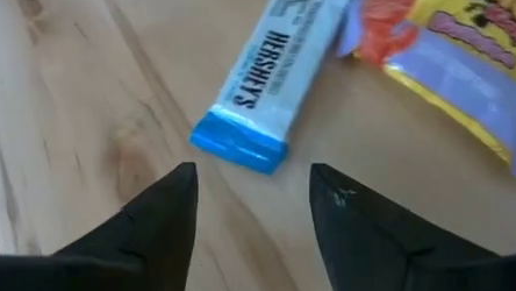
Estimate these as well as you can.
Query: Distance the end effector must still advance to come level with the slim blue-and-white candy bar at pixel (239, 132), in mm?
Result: 21 millimeters
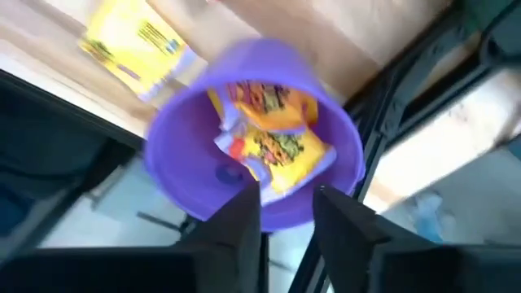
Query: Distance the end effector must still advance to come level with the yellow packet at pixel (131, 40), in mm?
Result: 155 millimeters
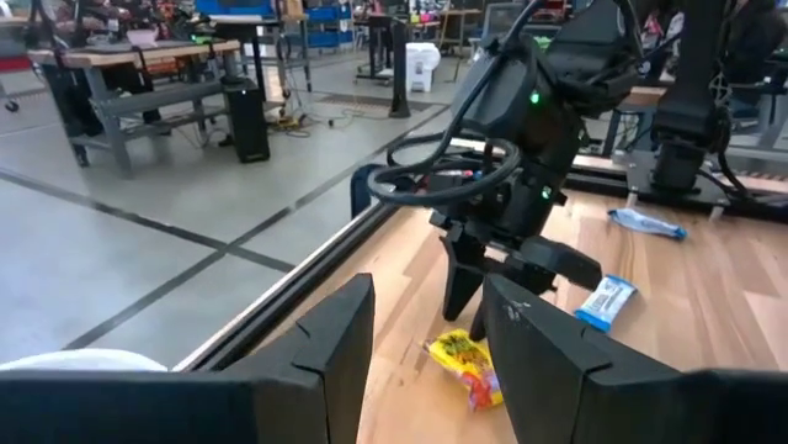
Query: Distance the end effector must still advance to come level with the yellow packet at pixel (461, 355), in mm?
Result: 163 millimeters
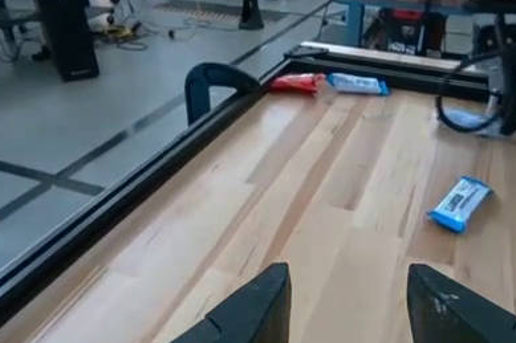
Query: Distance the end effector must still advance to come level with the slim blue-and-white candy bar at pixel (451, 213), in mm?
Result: 260 millimeters
